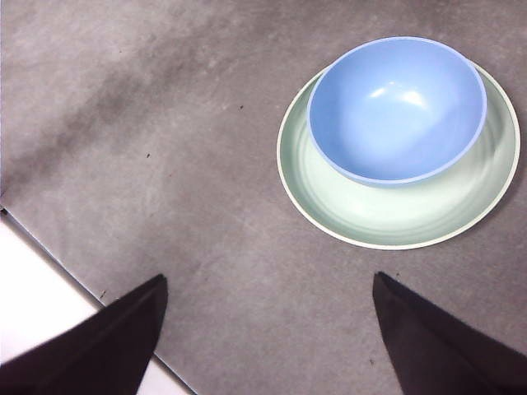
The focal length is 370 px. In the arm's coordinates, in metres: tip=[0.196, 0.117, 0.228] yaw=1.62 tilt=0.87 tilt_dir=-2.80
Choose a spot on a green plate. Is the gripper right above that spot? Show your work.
Green plate: at (412, 216)
Where the gripper would land: (352, 338)
Error right in the image ≈ 0.061 m
Error up in the image ≈ 0.097 m
Image right, in the arm's axes = (cos(yaw), sin(yaw)) = (cos(1.62), sin(1.62)) = (-0.049, 0.999)
Image up, in the arm's axes = (-sin(yaw), cos(yaw)) = (-0.999, -0.049)
Move = error right * image right + error up * image up = 0.061 * (-0.049, 0.999) + 0.097 * (-0.999, -0.049) = (-0.100, 0.056) m
New position = tip + move = (0.196, 0.117) + (-0.100, 0.056) = (0.096, 0.173) m
Distance to move = sqrt((-0.100)^2 + 0.056^2) = 0.115 m
Lined up (within 0.02 m)? 0.115 >= 0.02, so no
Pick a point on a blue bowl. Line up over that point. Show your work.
Blue bowl: at (398, 109)
Where the gripper would land: (352, 338)
Error right in the image ≈ 0.063 m
Error up in the image ≈ 0.206 m
Image right, in the arm's axes = (cos(yaw), sin(yaw)) = (cos(1.62), sin(1.62)) = (-0.049, 0.999)
Image up, in the arm's axes = (-sin(yaw), cos(yaw)) = (-0.999, -0.049)
Move = error right * image right + error up * image up = 0.063 * (-0.049, 0.999) + 0.206 * (-0.999, -0.049) = (-0.209, 0.053) m
New position = tip + move = (0.196, 0.117) + (-0.209, 0.053) = (-0.013, 0.170) m
Distance to move = sqrt((-0.209)^2 + 0.053^2) = 0.216 m
Lined up before moving (within 0.02 m)? 0.216 >= 0.02, so no
